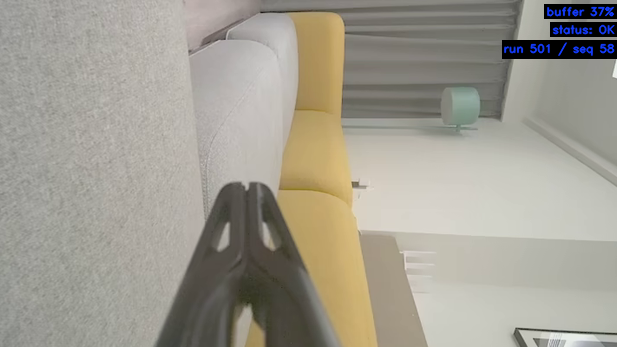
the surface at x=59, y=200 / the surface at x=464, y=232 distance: 2.2 m
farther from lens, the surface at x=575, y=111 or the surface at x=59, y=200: the surface at x=575, y=111
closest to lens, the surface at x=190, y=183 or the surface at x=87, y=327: the surface at x=87, y=327
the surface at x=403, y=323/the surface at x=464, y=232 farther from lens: the surface at x=464, y=232
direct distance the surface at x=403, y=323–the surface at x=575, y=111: 2.6 m
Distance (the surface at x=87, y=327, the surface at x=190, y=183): 0.2 m
